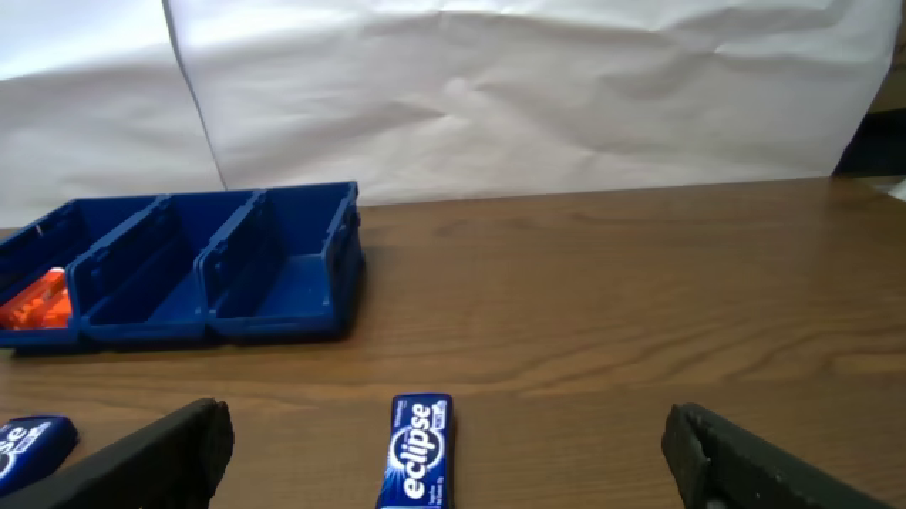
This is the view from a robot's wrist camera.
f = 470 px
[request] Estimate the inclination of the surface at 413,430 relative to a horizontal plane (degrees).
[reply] 0
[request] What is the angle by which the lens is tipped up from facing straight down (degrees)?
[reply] 59
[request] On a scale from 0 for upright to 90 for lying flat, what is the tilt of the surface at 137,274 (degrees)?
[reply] 2
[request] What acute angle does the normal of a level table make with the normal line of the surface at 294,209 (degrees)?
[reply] 85
